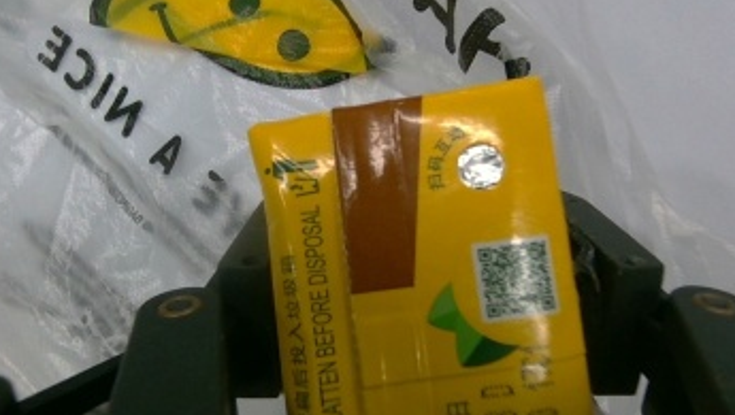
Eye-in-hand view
camera to the yellow drink carton seen at (x=437, y=281) distance pls
[1] 7.0cm
[2] 3.3cm
Answer: [1] 7.0cm
Depth to the spot at pixel (x=693, y=147), please.
[1] 5.5cm
[2] 15.8cm
[3] 9.3cm
[4] 3.2cm
Answer: [2] 15.8cm
What distance separates the spot at pixel (x=593, y=56) from the camera?
[1] 65.5cm
[2] 32.6cm
[3] 131.5cm
[4] 16.2cm
Answer: [4] 16.2cm
Find the depth of the spot at pixel (x=514, y=335).
[1] 44.9cm
[2] 12.8cm
[3] 6.8cm
[4] 23.9cm
Answer: [3] 6.8cm
Relative to the camera, is the spot at pixel (x=629, y=354) farther off than the spot at pixel (x=18, y=43)?
[1] Yes
[2] No
Answer: [2] No
